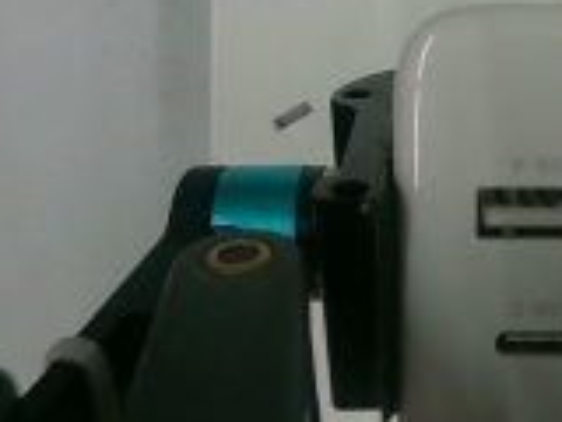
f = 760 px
| the spot at pixel (100, 346) distance to camera | 0.08 m |
| distance from camera to the white USB charger near (542, 261) | 0.09 m |
| depth reading for the spot at pixel (426, 103) | 0.09 m |
| measured depth of the spot at pixel (335, 325) | 0.09 m |
| direct distance the spot at pixel (426, 103)–the spot at pixel (100, 346) | 0.04 m |
| measured depth of the spot at pixel (468, 279) | 0.09 m |
